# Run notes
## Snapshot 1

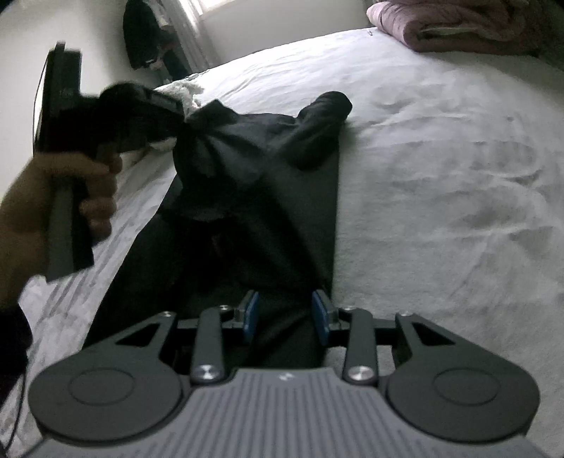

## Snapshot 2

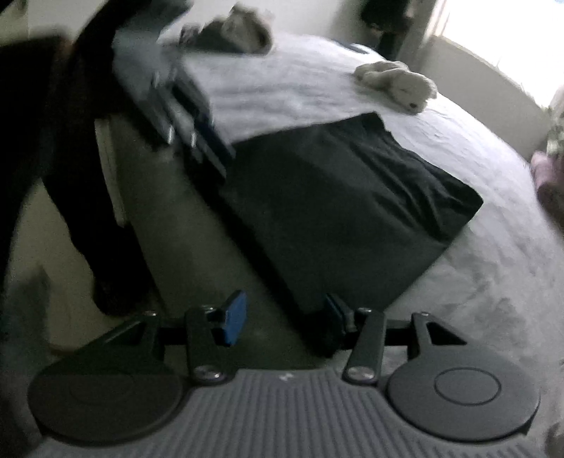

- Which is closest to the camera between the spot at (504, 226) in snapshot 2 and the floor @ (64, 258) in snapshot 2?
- That would be the spot at (504, 226) in snapshot 2.
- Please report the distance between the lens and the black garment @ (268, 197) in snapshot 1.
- Close to 21.3 cm.
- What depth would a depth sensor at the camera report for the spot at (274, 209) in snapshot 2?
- The camera is 22.0 cm from the spot at (274, 209) in snapshot 2.
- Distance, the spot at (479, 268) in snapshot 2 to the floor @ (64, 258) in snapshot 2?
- That's roughly 106.1 cm.
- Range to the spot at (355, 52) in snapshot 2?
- That's 129.0 cm.
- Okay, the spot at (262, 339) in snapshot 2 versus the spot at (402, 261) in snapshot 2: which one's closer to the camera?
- That would be the spot at (262, 339) in snapshot 2.
